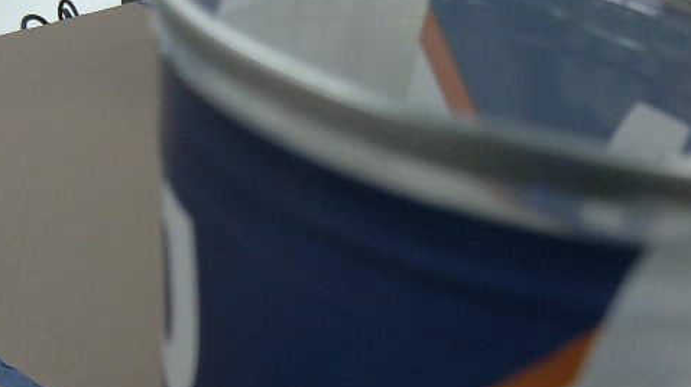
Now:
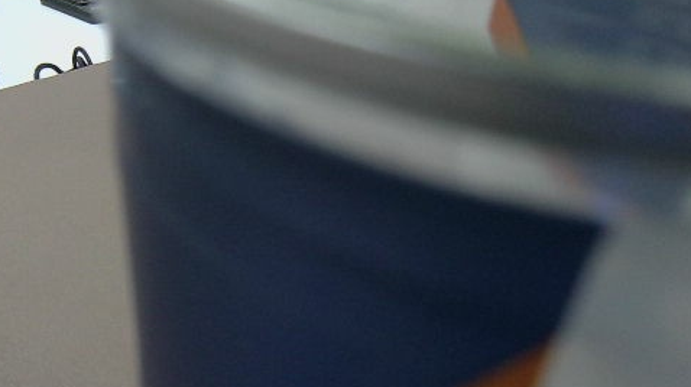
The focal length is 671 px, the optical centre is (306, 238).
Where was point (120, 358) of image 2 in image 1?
[130, 284]
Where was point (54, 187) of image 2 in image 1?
[53, 130]
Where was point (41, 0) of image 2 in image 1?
out of view
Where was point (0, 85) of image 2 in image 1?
out of view
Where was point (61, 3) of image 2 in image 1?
out of view
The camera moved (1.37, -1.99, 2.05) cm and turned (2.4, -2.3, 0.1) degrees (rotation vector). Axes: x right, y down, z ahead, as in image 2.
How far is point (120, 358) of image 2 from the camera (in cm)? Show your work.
Match in image 1: (130, 284)
Lens distortion: small
With the camera's turn undone = (130, 284) rotated by (-2.4, 2.3, -0.1) degrees = (158, 312)
Shift in y = 312 − 358 = -46 px
Pixels from centre = 312 − 238 = 74 px
Depth = (focal length × move down − pixels from centre × move ahead) ÷ shift = (671 × (-1.99) − 74 × 2.05) ÷ (-46) = (-1335.29 − 151.7) ÷ (-46) = -1486.99 ÷ (-46) = 32.3 cm
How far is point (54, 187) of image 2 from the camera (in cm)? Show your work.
Match in image 1: (53, 130)
Lens distortion: small
With the camera's turn undone = (53, 130) rotated by (-2.4, 2.3, -0.1) degrees = (85, 160)
Shift in x = 85 − 54 = 31 px
Pixels from centre = 85 − 306 = -221 px
Depth = (focal length × move right − pixels from centre × move ahead) ÷ shift = (671 × 1.37 − (-221) × 2.05) ÷ 31 = (919.27 − (-453.05)) ÷ 31 = 1372.32 ÷ 31 = 44.3 cm
